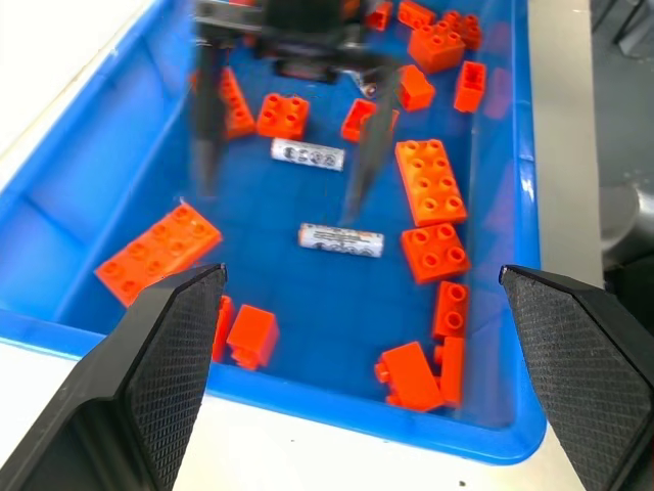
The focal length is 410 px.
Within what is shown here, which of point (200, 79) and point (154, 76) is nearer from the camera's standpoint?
point (200, 79)

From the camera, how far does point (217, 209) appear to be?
0.23m

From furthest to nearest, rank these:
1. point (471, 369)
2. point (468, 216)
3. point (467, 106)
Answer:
1. point (467, 106)
2. point (468, 216)
3. point (471, 369)

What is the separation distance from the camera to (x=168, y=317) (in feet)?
0.23

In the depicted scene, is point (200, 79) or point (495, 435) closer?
point (495, 435)

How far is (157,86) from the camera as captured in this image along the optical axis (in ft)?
0.80

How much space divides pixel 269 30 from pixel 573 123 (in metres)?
0.24

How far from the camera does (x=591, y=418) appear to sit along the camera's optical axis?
6.8 centimetres

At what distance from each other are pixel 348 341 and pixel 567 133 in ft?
0.73

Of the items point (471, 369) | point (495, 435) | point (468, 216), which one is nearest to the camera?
point (495, 435)

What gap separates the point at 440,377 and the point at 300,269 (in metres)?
0.09

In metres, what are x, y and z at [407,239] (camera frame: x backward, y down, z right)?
(-0.222, -0.005, 0.044)

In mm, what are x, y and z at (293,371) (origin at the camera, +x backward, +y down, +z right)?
(-194, 59, -16)

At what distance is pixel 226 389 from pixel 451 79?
0.27 meters

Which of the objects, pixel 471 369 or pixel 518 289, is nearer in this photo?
pixel 518 289

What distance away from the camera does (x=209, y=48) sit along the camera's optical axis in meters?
0.19

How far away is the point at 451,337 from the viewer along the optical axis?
0.19 m

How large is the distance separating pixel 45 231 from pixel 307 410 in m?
0.14

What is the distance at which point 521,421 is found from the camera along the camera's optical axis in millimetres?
136

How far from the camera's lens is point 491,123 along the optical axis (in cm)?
24.5

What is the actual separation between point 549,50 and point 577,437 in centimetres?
35.8

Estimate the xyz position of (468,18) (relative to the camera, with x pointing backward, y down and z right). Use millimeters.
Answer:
(-321, -185, 114)

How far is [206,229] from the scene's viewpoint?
21.5cm
